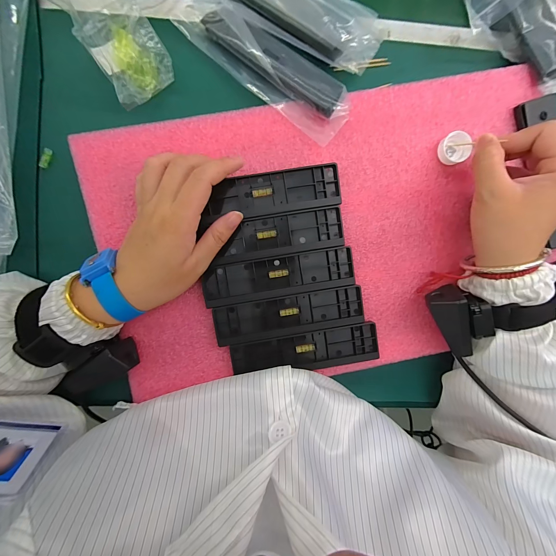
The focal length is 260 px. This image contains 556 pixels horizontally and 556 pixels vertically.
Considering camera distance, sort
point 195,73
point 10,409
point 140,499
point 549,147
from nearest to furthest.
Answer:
point 140,499 → point 549,147 → point 10,409 → point 195,73

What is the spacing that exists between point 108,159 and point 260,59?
0.590 feet

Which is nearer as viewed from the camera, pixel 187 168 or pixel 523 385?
pixel 187 168

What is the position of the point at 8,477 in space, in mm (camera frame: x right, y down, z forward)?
(-199, 147, 194)

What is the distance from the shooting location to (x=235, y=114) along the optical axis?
0.875 feet

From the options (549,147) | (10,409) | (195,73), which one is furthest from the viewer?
(195,73)

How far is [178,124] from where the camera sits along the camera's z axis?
264mm

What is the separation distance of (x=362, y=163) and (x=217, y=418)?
0.288 m

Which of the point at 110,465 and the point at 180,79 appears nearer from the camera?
the point at 110,465

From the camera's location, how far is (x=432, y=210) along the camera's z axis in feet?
0.947

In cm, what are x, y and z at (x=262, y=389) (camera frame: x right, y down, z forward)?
(-1.4, 10.4, 24.5)

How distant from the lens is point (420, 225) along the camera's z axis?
29.1cm

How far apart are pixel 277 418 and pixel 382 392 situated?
20.1cm

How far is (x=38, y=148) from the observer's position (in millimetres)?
278

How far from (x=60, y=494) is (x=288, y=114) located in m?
0.361

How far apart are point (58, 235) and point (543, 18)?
0.569 meters

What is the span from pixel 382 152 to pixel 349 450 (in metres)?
0.294

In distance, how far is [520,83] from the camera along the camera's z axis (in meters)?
0.282

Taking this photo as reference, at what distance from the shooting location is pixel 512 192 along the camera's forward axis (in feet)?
0.716

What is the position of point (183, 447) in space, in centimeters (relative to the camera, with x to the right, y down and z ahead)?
(-7.9, 14.1, 21.8)

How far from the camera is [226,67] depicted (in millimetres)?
272

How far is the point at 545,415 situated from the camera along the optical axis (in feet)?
0.829

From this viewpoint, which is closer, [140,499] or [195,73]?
[140,499]
